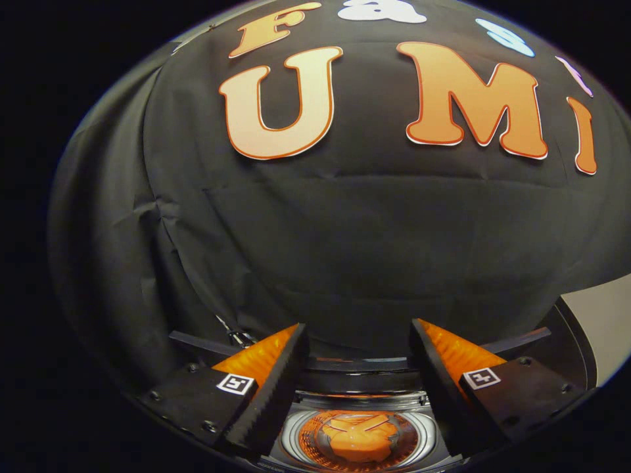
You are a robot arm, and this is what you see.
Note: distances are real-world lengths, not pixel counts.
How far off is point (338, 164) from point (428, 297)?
About 19.6 inches apart.
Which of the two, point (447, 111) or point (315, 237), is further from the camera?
Point (315, 237) is further.
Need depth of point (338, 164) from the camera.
Somewhere near 17.4 inches.
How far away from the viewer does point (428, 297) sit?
Depth: 21.5 inches.
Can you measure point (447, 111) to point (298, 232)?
~19.7 inches
